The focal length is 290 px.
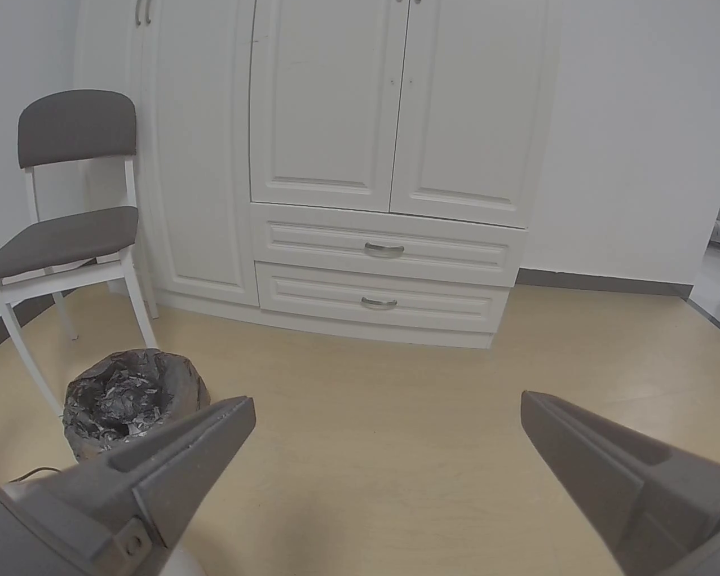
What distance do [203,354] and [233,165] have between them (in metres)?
0.586

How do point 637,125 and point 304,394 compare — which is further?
point 637,125

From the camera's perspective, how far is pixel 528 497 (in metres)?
0.515

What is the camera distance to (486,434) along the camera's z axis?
67.3cm

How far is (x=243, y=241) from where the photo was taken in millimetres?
866

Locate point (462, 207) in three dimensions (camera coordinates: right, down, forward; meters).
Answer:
(0.276, -0.213, 0.733)

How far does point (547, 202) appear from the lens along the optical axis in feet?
3.942

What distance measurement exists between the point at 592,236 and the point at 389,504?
5.014 feet

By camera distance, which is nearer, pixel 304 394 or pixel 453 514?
pixel 453 514

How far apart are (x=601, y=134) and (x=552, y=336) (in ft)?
3.229

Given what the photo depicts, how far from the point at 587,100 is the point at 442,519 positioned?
1.629 meters

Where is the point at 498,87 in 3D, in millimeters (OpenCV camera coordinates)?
(338, -488, 567)

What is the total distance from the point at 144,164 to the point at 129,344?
0.597 meters

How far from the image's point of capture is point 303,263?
86.7 cm

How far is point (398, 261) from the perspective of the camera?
2.691ft

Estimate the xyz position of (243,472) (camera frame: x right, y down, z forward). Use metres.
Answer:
(-0.255, 0.404, 0.567)

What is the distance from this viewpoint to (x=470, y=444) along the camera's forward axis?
650mm

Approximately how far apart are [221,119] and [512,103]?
0.780m

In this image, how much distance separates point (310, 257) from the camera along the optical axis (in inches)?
33.59

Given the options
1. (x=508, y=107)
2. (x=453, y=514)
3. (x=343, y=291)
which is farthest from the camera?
(x=343, y=291)

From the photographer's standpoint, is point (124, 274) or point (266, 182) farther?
point (266, 182)

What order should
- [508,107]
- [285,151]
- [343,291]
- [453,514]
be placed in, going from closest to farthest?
[453,514], [508,107], [285,151], [343,291]

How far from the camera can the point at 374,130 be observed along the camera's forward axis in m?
0.667
